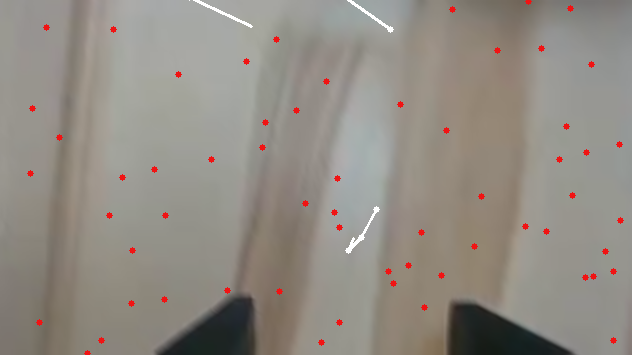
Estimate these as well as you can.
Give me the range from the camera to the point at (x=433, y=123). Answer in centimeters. 19.4 centimetres
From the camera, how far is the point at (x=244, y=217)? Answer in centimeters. 18.4 centimetres
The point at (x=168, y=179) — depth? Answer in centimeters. 18.2 centimetres
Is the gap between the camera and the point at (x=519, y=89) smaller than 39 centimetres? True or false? True
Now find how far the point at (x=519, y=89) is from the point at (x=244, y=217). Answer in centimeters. 9.4 centimetres
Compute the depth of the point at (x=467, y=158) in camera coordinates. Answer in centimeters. 19.5 centimetres
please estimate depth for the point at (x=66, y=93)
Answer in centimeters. 17.9 centimetres
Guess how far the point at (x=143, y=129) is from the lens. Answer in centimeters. 18.2 centimetres
